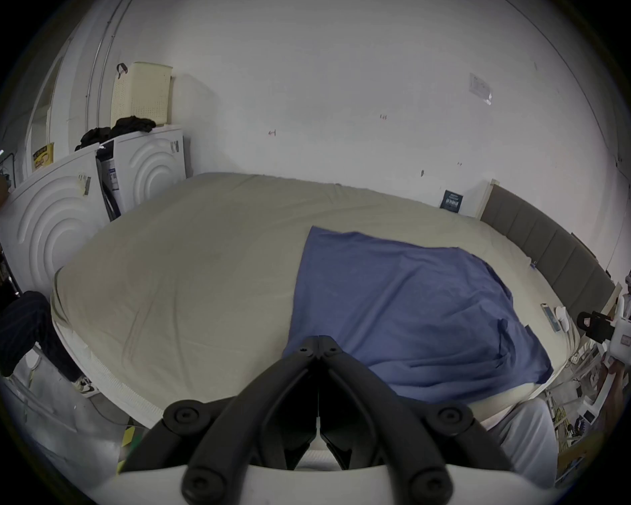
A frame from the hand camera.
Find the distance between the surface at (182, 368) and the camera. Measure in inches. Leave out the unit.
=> 7.5
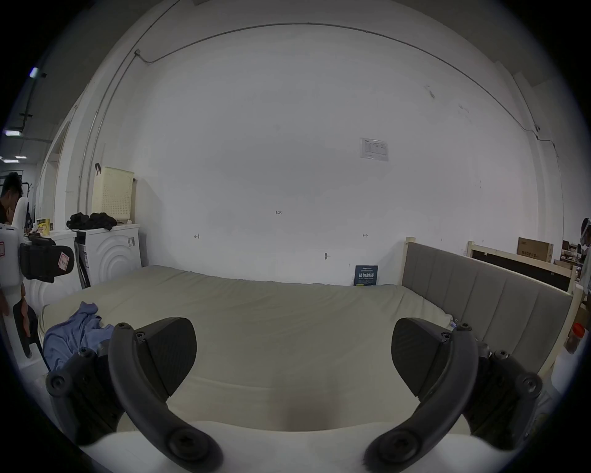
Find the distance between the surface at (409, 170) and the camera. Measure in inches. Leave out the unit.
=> 42.9
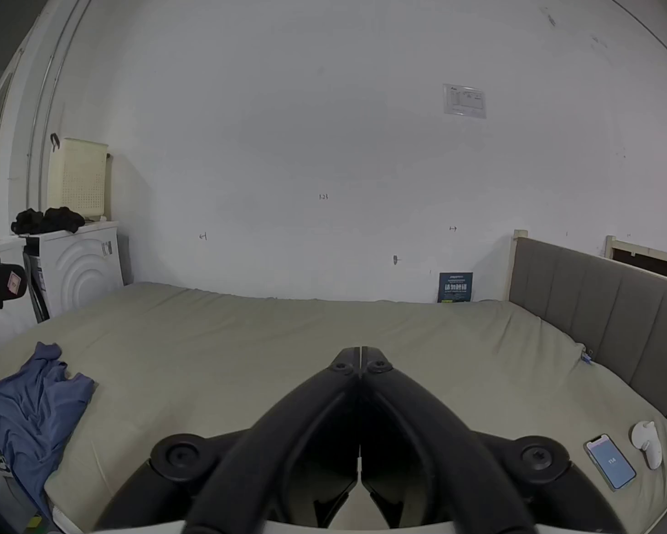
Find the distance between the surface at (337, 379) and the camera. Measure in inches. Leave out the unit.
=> 3.5
